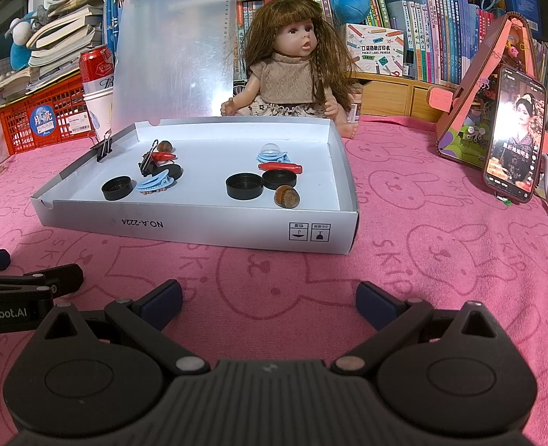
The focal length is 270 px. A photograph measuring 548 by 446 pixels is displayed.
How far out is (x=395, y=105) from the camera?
0.462 metres

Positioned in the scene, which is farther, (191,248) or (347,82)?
(347,82)

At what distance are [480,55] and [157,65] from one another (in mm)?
534

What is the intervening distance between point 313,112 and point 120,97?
1.121 ft

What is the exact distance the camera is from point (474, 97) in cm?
27.2

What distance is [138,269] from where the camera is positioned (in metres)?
0.173

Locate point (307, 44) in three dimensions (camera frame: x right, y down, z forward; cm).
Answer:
(5.1, -26.4, 34.4)

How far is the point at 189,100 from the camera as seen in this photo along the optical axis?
0.416 meters

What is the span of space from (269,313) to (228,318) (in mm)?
23

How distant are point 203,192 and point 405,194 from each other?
0.201 meters

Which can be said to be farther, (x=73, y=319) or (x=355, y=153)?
(x=355, y=153)

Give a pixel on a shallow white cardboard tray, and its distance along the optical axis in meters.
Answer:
(208,228), 0.183 meters

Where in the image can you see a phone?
[515, 131]

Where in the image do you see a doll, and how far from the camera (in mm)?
[296, 69], 376 mm

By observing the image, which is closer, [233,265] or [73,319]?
[73,319]

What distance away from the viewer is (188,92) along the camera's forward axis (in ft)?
1.354

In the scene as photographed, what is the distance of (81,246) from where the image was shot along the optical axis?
188mm

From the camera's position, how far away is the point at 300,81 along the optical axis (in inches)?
15.18

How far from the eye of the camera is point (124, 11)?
13.56 inches

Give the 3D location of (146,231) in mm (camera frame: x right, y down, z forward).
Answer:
(-95, 6, 191)
